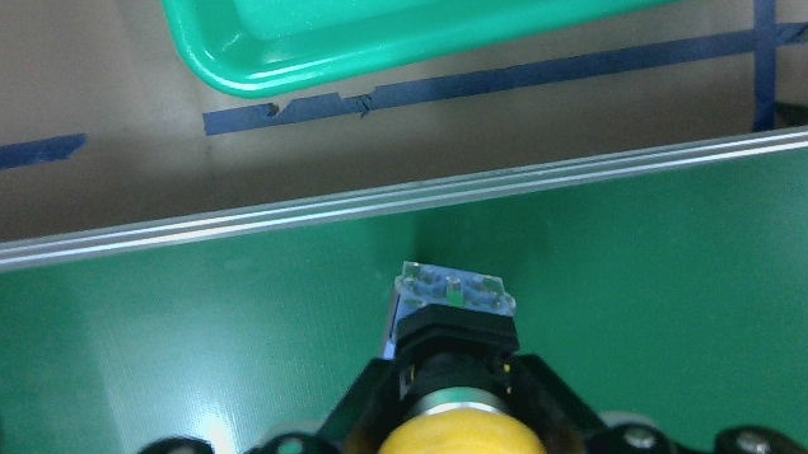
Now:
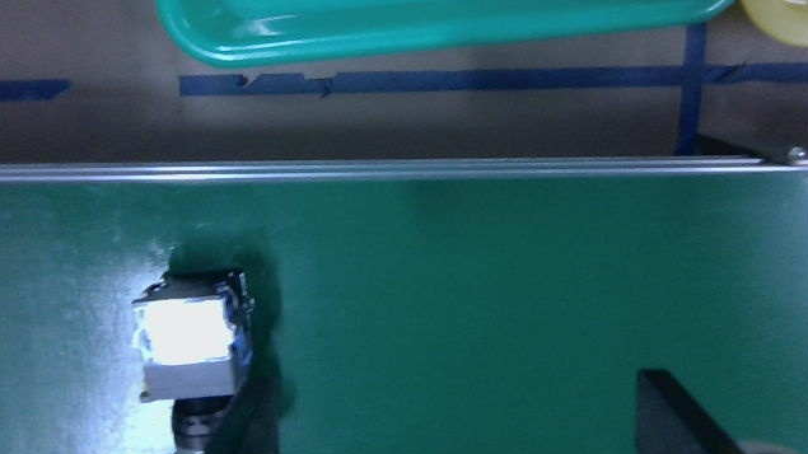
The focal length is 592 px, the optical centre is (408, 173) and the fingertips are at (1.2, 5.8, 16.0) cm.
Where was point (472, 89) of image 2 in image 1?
[526, 85]
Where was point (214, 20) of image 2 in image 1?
[237, 47]
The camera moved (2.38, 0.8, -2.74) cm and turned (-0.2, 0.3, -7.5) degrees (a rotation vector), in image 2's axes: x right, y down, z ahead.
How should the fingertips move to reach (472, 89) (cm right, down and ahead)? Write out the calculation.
In image 1: (526, 85)
Lens distortion: small
With the camera's turn undone = (526, 85) rotated by (0.2, -0.3, 7.5) degrees = (533, 99)
Parallax in x = 533 - 472 = 61 px
Pixels from centre = 533 - 408 = 125 px
Depth = (focal length * move right - pixels from centre * move ahead) / parallax = (592 * 2.38 - 125 * (-2.74)) / 61 = (1408.96 - (-342.5)) / 61 = 1751.46 / 61 = 28.7 cm
Right of the camera = (x - centre x) * depth / focal length = (472 - 408) * 28.7 / 592 = 3.1 cm
Down from the camera = (y - centre y) * depth / focal length = (89 - 173) * 28.7 / 592 = -4.1 cm
From the fingertips = (right, down, depth) - fingertips = (3.1, -4.1, 28.7) - (1.2, 5.8, 16.0) = (1.9, -9.9, 12.7) cm
Is that point where the fingertips would close? no
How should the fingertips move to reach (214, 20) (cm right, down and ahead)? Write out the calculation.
In image 1: (237, 47)
Lens distortion: small
With the camera's turn undone = (237, 47) rotated by (0.2, -0.3, 7.5) degrees = (252, 23)
Parallax in x = 252 - 214 = 38 px
Pixels from centre = 252 - 408 = -156 px
Depth = (focal length * move right - pixels from centre * move ahead) / parallax = (592 * 2.38 - (-156) * (-2.74)) / 38 = (1408.96 - 427.44) / 38 = 981.52 / 38 = 25.8 cm
Right of the camera = (x - centre x) * depth / focal length = (214 - 408) * 25.8 / 592 = -8.5 cm
Down from the camera = (y - centre y) * depth / focal length = (20 - 173) * 25.8 / 592 = -6.7 cm
From the fingertips = (right, down, depth) - fingertips = (-8.5, -6.7, 25.8) - (1.2, 5.8, 16.0) = (-9.7, -12.5, 9.8) cm
Is that point where the fingertips would close? no
